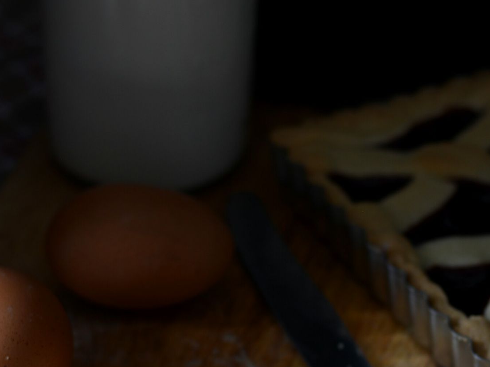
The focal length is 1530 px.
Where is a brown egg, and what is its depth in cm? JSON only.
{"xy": [138, 246], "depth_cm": 46.3}
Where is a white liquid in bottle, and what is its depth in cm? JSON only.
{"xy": [149, 15], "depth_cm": 48.3}
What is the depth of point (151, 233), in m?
0.47
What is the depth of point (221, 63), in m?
0.51
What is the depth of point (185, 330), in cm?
48.1
